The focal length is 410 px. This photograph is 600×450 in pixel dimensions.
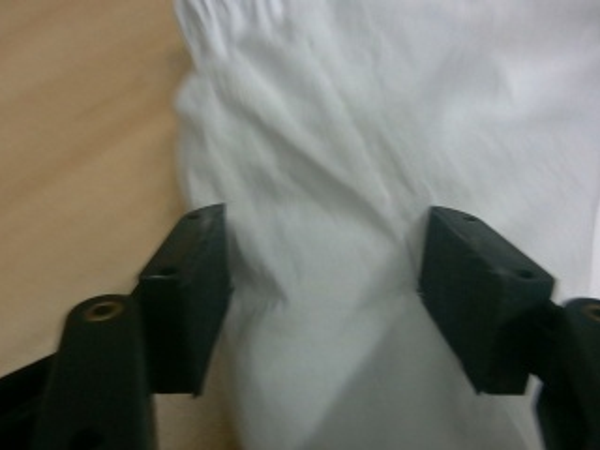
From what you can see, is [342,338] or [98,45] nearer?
[342,338]

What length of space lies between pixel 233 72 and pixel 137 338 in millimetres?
107

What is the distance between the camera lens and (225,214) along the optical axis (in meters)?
0.115

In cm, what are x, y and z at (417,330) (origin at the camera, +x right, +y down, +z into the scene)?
(3.2, 2.9, 11.2)

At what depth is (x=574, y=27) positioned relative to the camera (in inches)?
7.27

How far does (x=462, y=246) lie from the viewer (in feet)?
0.292

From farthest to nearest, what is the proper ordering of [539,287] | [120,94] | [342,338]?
[120,94] > [342,338] > [539,287]

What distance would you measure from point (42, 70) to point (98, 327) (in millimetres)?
139

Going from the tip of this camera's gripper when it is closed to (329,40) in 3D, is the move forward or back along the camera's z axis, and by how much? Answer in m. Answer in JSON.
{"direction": "forward", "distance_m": 0.039}

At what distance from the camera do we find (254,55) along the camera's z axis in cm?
14.7

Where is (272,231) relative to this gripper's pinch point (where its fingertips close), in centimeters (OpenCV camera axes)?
(-1.5, -0.6, 0.7)

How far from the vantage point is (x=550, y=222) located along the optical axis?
16.1 centimetres

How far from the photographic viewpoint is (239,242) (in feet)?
0.394

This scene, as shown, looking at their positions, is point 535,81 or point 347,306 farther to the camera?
point 535,81

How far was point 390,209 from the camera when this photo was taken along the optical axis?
12.8cm

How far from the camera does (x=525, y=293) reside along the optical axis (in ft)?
0.238

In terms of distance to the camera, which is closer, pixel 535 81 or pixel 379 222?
pixel 379 222

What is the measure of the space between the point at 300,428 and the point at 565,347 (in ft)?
0.201

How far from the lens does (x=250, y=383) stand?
4.13 inches

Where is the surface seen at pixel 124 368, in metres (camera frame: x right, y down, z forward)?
(-0.026, 0.021, 0.060)

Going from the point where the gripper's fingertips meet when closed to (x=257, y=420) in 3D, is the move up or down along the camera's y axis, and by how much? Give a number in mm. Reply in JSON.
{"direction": "down", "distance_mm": 41}

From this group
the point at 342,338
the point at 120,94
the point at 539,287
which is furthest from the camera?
the point at 120,94

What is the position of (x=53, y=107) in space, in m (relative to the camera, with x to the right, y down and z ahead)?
(-0.093, -0.044, 0.150)

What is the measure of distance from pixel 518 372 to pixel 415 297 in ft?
0.140

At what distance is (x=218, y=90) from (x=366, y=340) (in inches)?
3.70

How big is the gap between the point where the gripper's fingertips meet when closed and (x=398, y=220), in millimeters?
29

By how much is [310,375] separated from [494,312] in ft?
0.162
